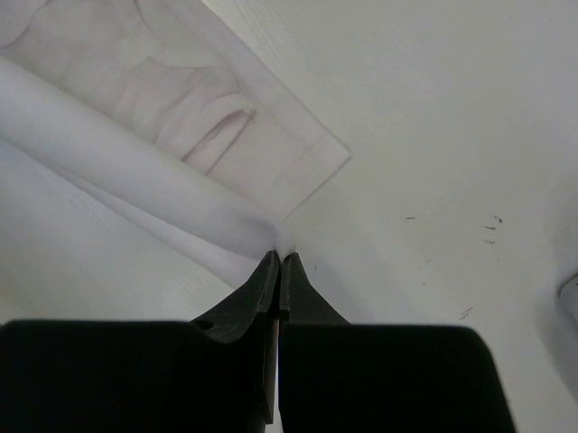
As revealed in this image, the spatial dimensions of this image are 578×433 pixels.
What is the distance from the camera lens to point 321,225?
0.315 meters

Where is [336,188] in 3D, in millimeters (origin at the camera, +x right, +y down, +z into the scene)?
(34, -22, 309)

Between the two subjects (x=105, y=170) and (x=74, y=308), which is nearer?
(x=105, y=170)

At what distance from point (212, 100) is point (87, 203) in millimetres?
134

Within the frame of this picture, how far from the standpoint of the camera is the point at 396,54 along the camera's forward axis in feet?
0.956

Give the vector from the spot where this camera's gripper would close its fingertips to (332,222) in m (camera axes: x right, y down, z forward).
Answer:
(0.037, -0.012, 0.166)

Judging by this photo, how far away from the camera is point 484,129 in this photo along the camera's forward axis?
313 millimetres

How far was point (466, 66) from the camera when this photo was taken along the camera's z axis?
0.983ft

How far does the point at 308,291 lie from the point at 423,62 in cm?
26.7

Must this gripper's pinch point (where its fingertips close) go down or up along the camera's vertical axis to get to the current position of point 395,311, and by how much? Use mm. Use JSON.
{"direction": "down", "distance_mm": 75}

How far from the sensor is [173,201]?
0.752 ft

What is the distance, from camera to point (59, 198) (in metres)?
0.286

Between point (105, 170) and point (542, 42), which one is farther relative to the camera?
point (542, 42)

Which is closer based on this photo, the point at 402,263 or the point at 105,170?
the point at 105,170

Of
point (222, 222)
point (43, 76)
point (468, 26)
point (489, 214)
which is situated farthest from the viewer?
point (489, 214)

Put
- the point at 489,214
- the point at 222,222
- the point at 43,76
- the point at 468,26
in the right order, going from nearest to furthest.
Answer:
the point at 222,222
the point at 43,76
the point at 468,26
the point at 489,214

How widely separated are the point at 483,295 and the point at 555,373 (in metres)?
0.134

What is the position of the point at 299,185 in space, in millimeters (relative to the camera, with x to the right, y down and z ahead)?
(2, -25, 304)

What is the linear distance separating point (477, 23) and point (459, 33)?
0.058 ft

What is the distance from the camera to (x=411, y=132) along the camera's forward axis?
12.05 inches

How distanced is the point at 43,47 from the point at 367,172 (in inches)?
10.57

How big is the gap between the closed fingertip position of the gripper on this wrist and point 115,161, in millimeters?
149

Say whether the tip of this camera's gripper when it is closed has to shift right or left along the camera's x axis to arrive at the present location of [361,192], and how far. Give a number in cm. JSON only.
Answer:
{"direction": "right", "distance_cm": 6.3}

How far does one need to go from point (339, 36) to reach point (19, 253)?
319mm

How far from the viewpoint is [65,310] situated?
30.7cm

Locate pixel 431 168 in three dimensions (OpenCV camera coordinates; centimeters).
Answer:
(12.0, -4.1, 31.5)

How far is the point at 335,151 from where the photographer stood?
0.302 m
